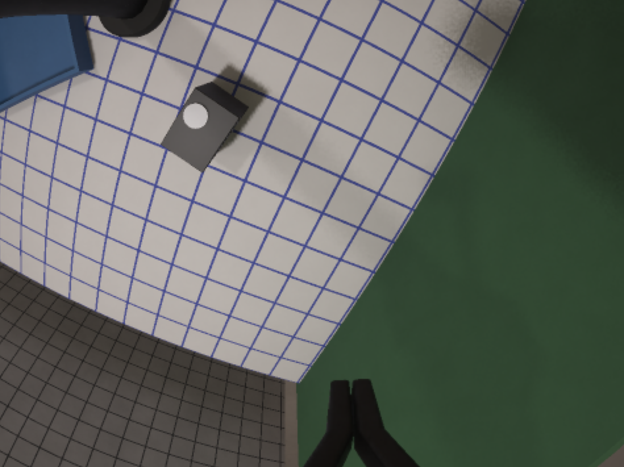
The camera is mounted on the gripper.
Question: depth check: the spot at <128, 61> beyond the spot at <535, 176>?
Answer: Yes

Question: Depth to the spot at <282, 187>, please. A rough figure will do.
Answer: 45 cm

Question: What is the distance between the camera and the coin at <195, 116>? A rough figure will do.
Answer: 32 cm

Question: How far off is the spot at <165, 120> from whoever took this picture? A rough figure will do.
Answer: 40 cm

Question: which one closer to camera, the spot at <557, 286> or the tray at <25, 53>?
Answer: The spot at <557, 286>

